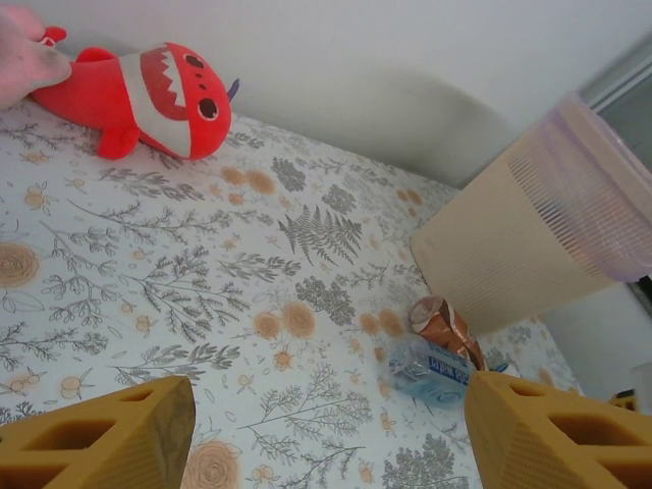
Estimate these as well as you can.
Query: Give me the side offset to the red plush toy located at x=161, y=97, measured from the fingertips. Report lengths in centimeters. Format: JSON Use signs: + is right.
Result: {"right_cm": -16.2}
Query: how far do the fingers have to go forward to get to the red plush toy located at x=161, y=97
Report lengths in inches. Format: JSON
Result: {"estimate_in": 13.4}
